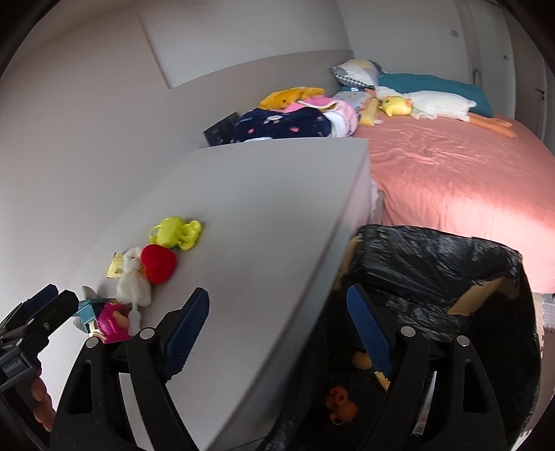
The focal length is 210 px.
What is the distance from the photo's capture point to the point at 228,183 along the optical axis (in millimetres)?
355

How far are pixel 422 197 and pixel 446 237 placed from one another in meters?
0.469

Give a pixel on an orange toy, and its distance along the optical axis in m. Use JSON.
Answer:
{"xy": [340, 406], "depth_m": 0.278}

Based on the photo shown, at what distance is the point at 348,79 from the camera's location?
1.308 metres

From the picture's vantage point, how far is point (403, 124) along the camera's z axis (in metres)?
0.950

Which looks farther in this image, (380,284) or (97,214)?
(97,214)

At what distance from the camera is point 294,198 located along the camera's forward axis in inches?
10.64

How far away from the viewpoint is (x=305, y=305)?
0.612 feet

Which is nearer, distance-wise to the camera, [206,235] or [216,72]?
[206,235]

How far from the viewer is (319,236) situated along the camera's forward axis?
0.216 meters

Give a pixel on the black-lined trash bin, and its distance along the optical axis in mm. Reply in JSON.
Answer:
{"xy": [434, 264], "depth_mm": 274}

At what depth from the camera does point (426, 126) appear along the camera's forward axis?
88.8 centimetres

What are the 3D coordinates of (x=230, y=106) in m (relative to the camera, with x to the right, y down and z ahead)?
(-0.171, -0.455, 0.650)

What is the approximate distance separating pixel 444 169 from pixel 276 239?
2.675 feet

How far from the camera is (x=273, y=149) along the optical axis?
40.2 centimetres

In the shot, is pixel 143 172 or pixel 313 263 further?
pixel 143 172

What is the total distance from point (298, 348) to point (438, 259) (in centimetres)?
25.4

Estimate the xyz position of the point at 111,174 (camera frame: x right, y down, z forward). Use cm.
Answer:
(-40.6, -14.5, 38.7)

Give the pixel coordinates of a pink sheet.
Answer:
[468, 180]

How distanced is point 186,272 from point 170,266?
0.88 inches
